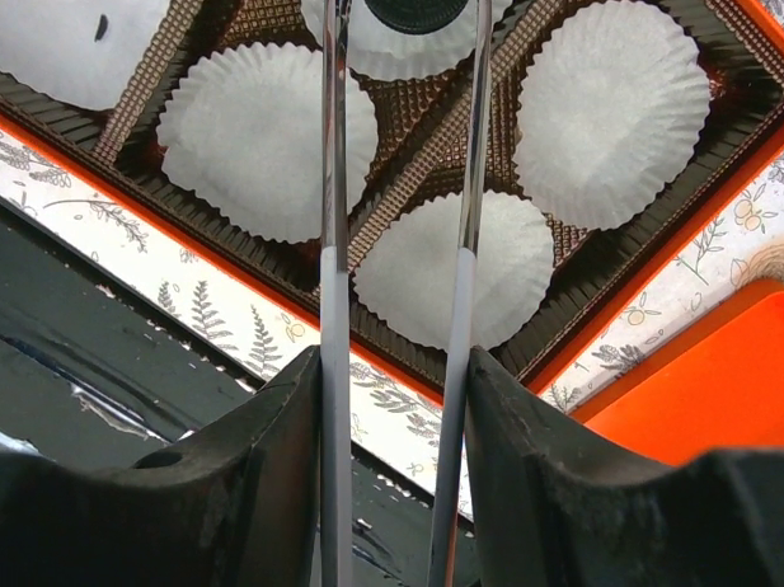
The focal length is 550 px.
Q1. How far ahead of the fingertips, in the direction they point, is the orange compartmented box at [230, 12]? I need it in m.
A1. 0.150 meters

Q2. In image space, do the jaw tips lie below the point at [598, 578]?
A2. no

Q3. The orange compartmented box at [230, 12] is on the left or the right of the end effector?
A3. left

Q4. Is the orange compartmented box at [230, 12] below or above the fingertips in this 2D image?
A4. above

